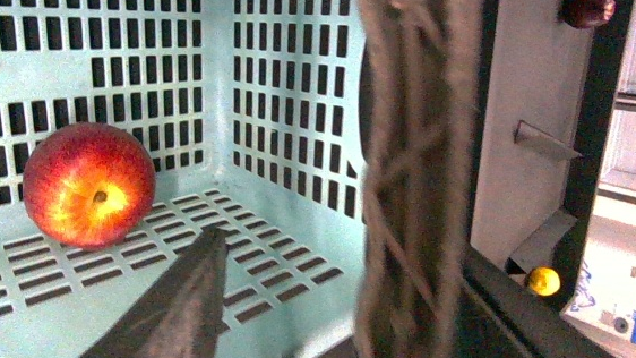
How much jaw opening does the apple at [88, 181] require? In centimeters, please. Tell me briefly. The estimated width of the apple at [88, 181] is 7.8 cm.
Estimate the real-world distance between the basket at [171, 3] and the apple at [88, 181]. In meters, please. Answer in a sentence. The straight-line distance between the basket at [171, 3] and the apple at [88, 181] is 0.149 m.
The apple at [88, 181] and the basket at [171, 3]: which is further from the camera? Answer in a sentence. Seen from the camera, of the apple at [88, 181] and the basket at [171, 3] the further one is the basket.
